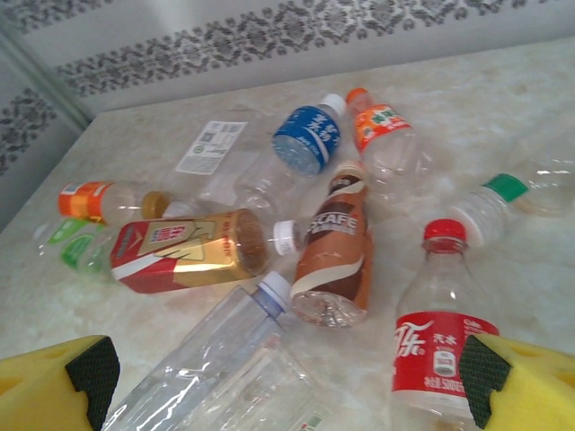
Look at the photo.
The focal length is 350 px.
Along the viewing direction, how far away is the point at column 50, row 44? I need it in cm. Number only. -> 62.3
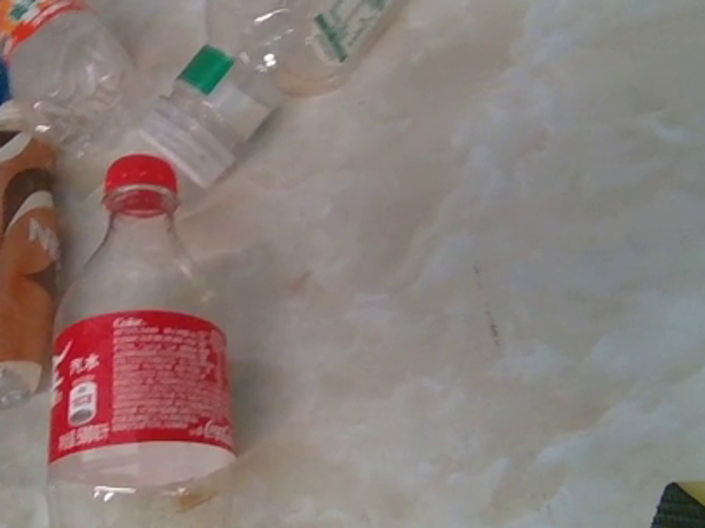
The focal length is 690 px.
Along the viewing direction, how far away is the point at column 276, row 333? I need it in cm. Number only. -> 27.2
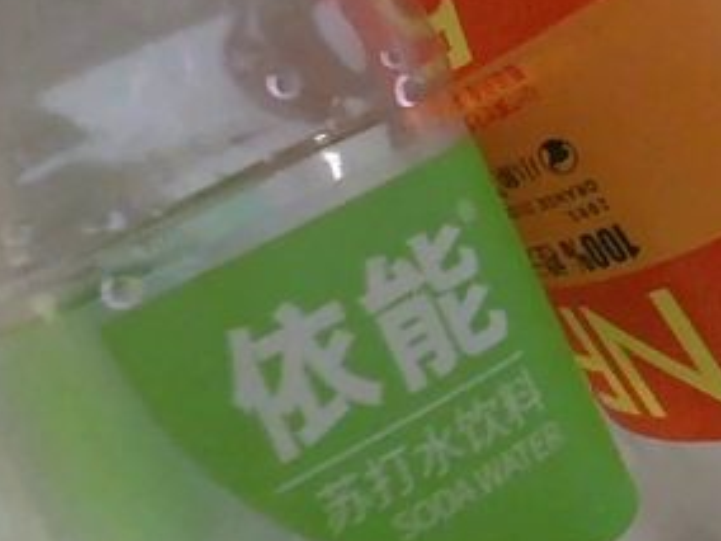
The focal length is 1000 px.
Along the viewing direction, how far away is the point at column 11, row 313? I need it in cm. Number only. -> 8.6
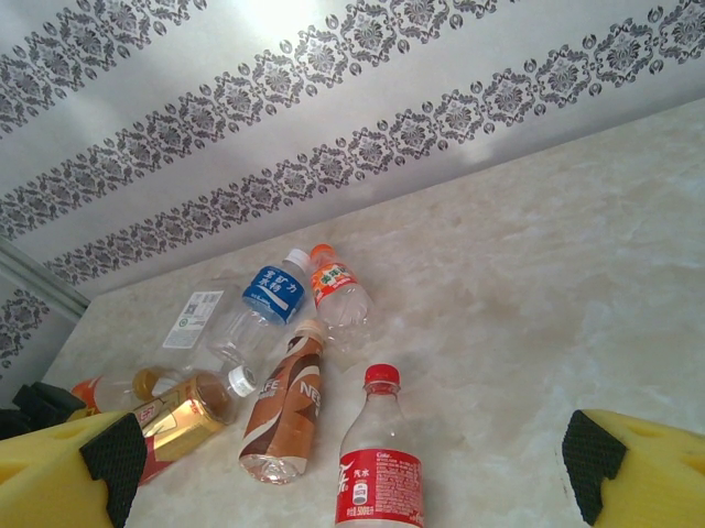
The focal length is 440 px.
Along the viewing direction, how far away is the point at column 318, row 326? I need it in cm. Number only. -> 47.2
